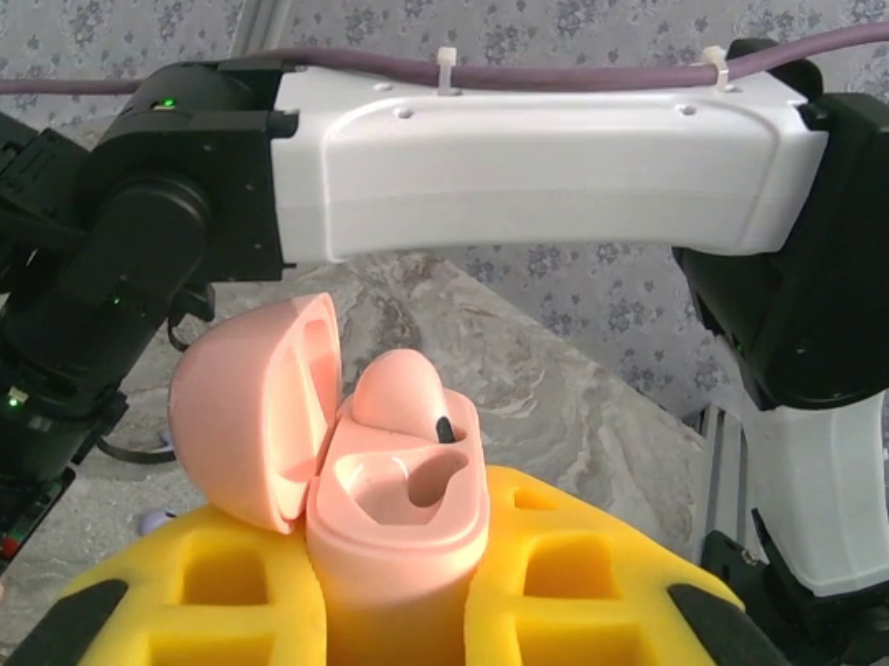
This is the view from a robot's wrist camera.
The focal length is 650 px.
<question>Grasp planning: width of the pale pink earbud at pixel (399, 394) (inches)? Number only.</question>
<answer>0.5</answer>
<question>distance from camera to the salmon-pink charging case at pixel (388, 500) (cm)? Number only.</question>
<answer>7.7</answer>
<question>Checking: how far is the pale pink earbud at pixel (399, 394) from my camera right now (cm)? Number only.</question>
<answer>8.7</answer>
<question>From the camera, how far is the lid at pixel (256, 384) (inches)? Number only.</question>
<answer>2.6</answer>
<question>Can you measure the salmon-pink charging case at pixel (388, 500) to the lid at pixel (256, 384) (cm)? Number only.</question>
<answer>2.3</answer>
